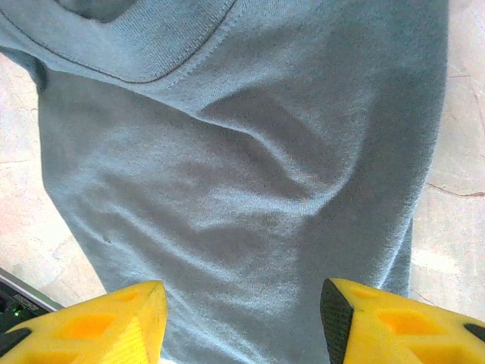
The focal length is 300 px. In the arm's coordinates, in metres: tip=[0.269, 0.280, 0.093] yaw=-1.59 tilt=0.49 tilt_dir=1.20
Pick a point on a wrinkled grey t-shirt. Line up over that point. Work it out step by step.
Wrinkled grey t-shirt: at (250, 174)
Spot straight below the gripper: (304, 214)
Gap right in the picture ~ -0.029 m
Gap up in the picture ~ 0.018 m
Picture right, in the arm's axes = (cos(yaw), sin(yaw)) = (cos(-1.59), sin(-1.59)) = (-0.019, -1.000)
Picture up, in the arm's axes = (-sin(yaw), cos(yaw)) = (1.000, -0.019)
Move = gap right * picture right + gap up * picture up = -0.029 * (-0.019, -1.000) + 0.018 * (1.000, -0.019) = (0.019, 0.029) m
Target = tip + move = (0.269, 0.280) + (0.019, 0.029) = (0.288, 0.309) m
Distance to move = sqrt(0.019**2 + 0.029**2) = 0.035 m
Lined up to begin with (within 0.02 m)? 0.035 >= 0.02, so no
